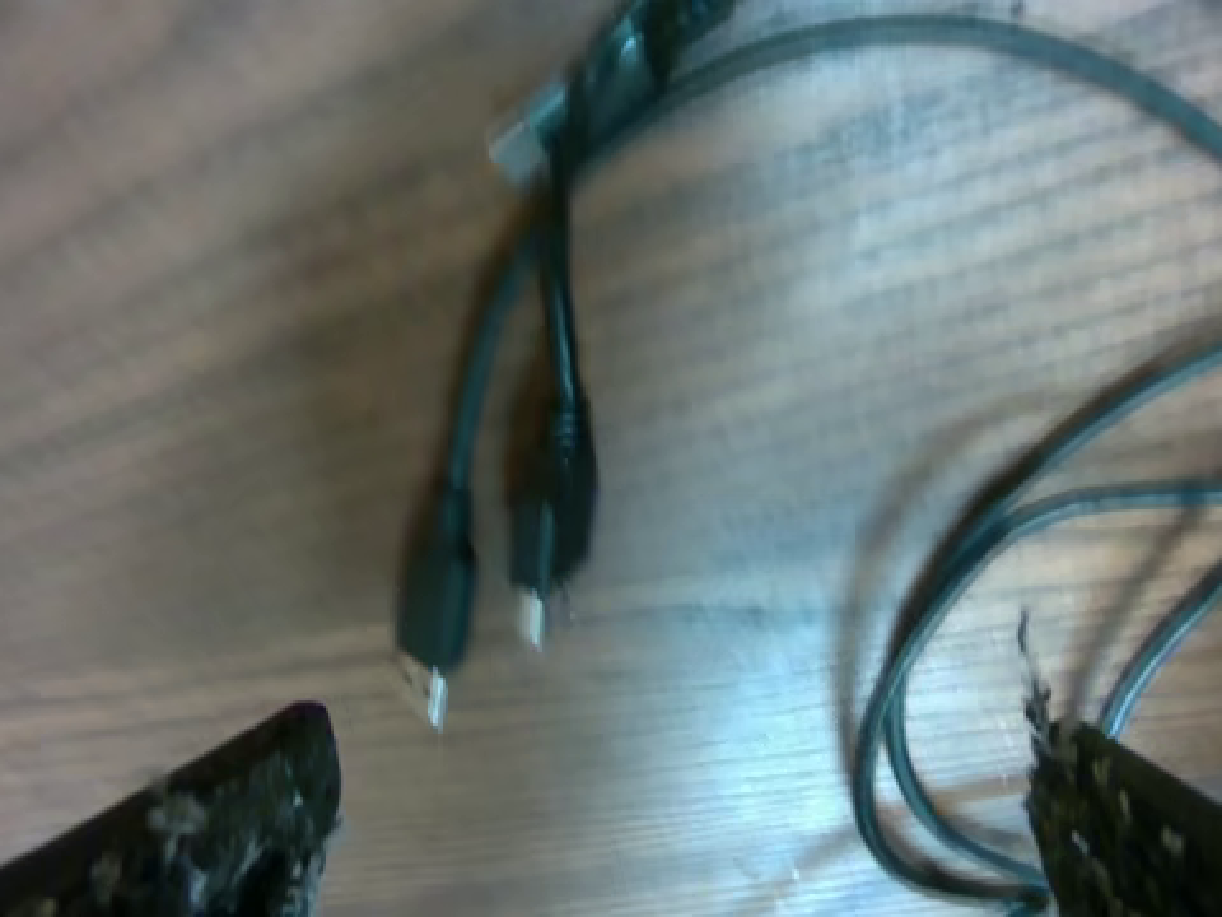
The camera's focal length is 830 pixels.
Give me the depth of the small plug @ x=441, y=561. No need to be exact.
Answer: 16cm.
